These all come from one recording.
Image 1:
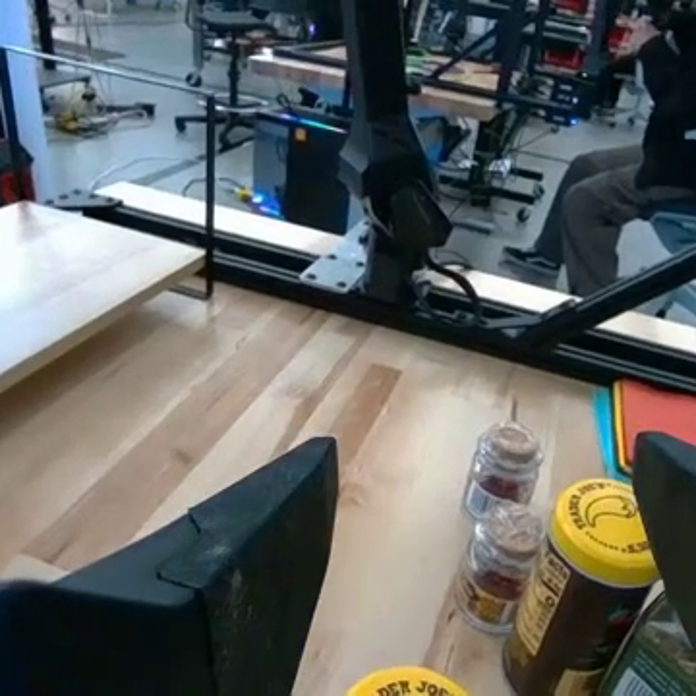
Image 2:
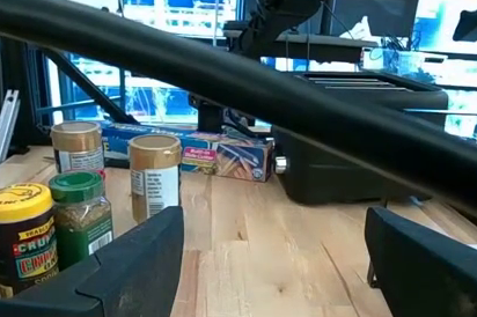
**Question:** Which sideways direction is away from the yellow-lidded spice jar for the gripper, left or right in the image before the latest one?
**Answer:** Left

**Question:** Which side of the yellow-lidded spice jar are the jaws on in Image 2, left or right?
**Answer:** Right

